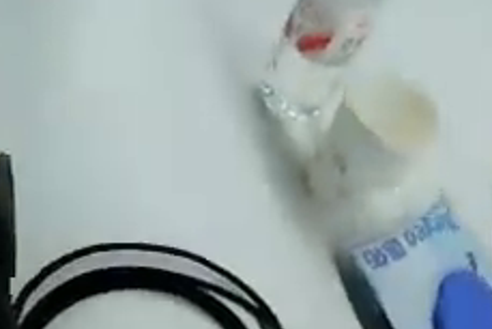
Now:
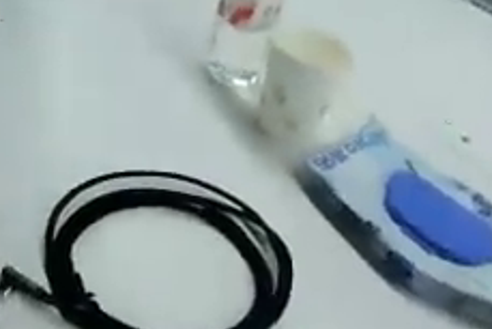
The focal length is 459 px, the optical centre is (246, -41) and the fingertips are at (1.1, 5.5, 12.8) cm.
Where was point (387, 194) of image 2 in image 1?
[438, 302]
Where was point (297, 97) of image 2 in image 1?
[361, 169]
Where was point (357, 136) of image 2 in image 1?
[422, 220]
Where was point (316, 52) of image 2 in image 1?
[397, 120]
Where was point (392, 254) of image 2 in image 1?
out of view
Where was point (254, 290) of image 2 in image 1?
out of view
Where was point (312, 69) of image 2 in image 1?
[388, 148]
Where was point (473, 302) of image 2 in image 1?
out of view
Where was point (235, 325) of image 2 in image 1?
out of view
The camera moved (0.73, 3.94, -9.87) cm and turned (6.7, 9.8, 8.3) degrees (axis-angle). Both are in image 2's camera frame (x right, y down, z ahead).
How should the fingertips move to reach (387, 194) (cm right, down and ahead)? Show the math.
Match in image 1: (438, 302)
Lens distortion: too large to triangulate
Estimated depth ≈ 28.9 cm
Right of the camera ≈ 10.2 cm
Down from the camera ≈ 17.0 cm
Offset = (right, down, depth) - fingertips = (10.2, 17.0, 28.9) - (1.1, 5.5, 12.8) = (9.1, 11.5, 16.1) cm
Between the fingers? no
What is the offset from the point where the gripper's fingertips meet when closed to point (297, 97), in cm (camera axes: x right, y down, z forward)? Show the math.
Match in image 1: (361, 169)
Lens distortion: too large to triangulate
Estimated depth ≈ 33.8 cm
Right of the camera ≈ 3.9 cm
Down from the camera ≈ 10.6 cm
Offset = (right, down, depth) - fingertips = (3.9, 10.6, 33.8) - (1.1, 5.5, 12.8) = (2.8, 5.1, 21.0) cm
Between the fingers? no
